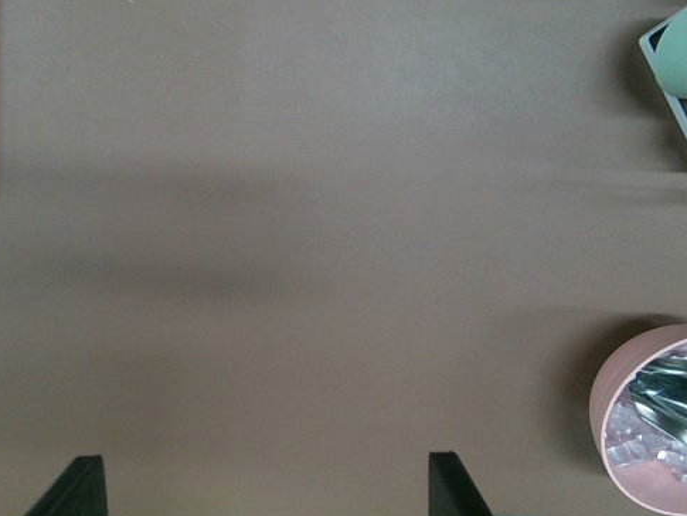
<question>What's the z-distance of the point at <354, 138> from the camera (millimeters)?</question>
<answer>543 millimeters.</answer>
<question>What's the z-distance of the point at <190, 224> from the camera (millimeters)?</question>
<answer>558 millimeters.</answer>
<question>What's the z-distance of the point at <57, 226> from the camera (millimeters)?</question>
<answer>553 millimeters.</answer>
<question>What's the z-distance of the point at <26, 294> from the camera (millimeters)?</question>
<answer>569 millimeters.</answer>
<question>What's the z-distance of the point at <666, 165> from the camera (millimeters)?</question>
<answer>561 millimeters.</answer>
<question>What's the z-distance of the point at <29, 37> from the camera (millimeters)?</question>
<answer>507 millimeters.</answer>
